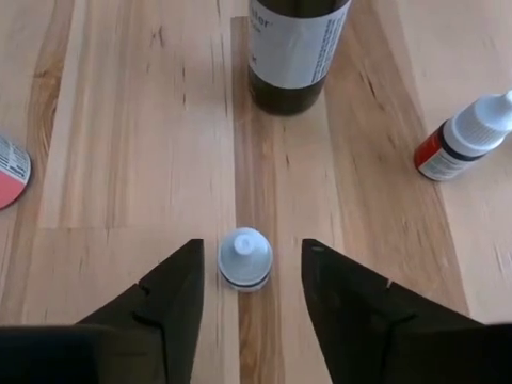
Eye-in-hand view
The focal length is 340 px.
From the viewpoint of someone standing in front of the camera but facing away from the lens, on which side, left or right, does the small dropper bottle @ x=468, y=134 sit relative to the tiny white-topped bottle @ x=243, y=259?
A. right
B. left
A
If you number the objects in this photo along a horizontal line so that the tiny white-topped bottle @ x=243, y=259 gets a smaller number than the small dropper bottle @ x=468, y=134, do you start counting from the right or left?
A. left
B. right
A
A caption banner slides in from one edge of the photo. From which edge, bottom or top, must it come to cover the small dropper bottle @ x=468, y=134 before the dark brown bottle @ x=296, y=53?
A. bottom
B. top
A
